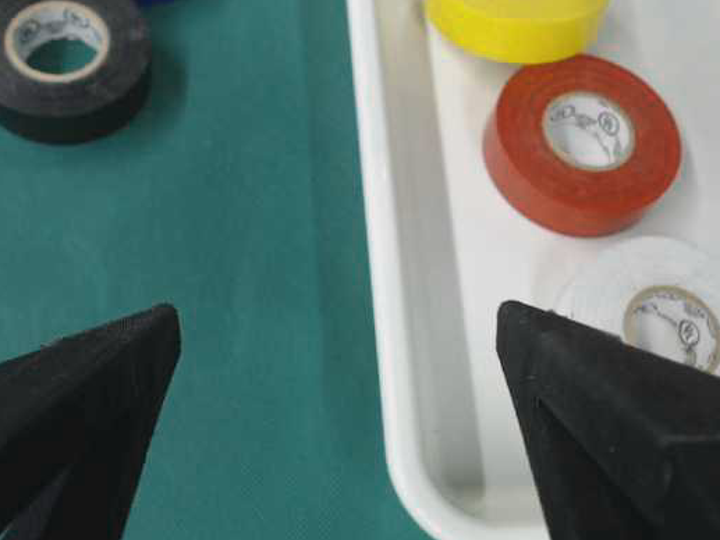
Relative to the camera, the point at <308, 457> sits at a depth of 29.1 cm.
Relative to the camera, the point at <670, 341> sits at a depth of 32.2 cm.
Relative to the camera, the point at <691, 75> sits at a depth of 39.3 cm.
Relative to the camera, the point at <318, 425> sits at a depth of 29.6 cm.
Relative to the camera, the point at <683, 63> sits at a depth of 39.5 cm.
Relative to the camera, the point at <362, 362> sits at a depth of 30.9 cm.
